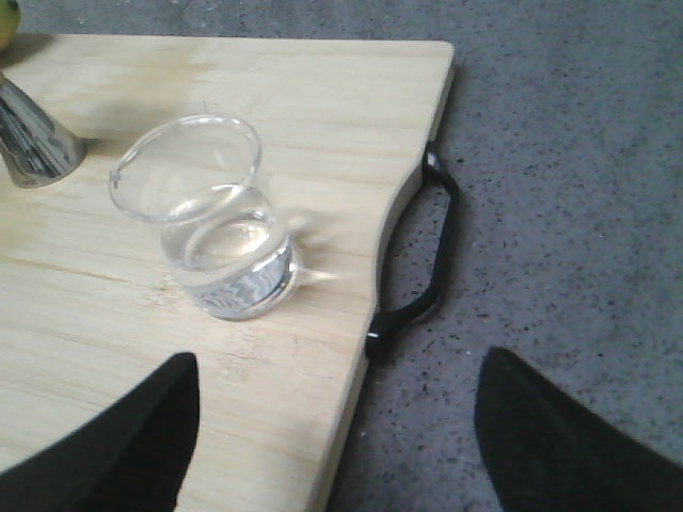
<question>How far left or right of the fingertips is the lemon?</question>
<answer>21.7 cm left</answer>
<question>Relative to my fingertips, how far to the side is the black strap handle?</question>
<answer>1.5 cm right</answer>
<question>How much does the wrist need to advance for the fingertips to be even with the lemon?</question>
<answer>Roughly 28.1 cm</answer>
